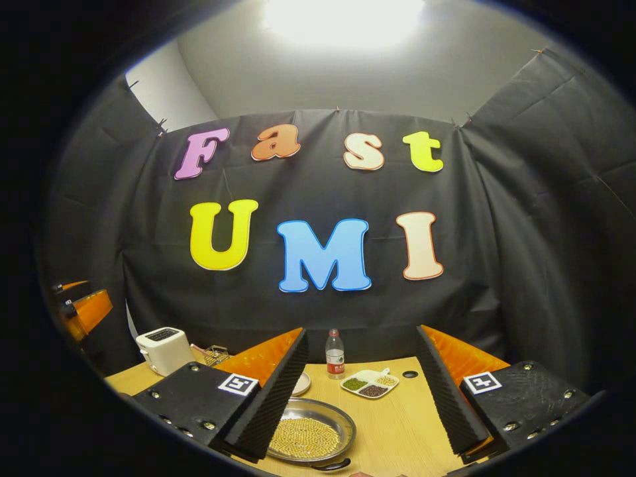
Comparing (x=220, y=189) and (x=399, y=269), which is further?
(x=220, y=189)

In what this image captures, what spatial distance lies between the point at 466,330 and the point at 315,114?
1.378 m

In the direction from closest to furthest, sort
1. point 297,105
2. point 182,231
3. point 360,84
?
point 182,231, point 360,84, point 297,105

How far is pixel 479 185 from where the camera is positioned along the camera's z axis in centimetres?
72.6

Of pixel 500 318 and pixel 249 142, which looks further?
pixel 249 142

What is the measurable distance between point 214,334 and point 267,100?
2.559 m

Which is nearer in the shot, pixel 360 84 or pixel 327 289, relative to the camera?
pixel 327 289

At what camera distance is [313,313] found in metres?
0.771

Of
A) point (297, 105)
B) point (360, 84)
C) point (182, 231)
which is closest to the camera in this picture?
point (182, 231)

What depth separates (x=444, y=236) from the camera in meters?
0.764

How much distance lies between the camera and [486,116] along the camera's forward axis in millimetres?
623

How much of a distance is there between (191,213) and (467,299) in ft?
4.158

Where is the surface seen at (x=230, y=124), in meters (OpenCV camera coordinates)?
(-0.536, -0.723, 0.985)

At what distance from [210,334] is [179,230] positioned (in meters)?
0.534

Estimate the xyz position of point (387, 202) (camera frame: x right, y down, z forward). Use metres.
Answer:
(0.284, -0.172, 0.832)

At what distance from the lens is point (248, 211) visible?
2.760 ft

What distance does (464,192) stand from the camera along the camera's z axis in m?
0.786

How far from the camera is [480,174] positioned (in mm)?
728

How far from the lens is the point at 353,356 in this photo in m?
0.714

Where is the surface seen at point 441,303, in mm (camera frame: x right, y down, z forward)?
(479, 297, 701)

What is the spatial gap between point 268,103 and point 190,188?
1878mm

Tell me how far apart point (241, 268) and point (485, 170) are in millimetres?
1163

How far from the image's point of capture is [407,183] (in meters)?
0.843
